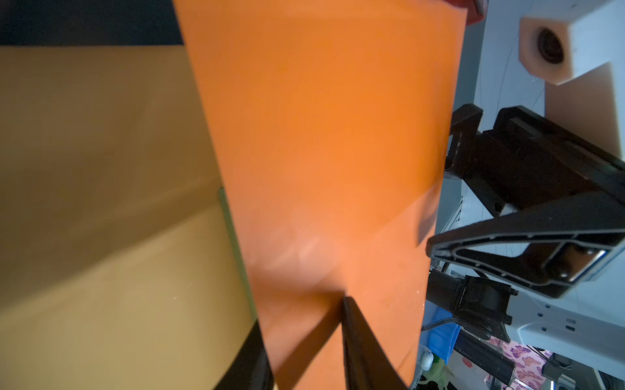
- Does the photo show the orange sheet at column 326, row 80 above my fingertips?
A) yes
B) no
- A
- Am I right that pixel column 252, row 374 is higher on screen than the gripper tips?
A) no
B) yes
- A
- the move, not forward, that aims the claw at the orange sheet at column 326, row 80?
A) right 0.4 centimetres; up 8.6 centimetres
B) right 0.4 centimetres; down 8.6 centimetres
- A
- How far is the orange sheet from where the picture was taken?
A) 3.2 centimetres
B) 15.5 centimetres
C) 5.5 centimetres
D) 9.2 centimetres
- C
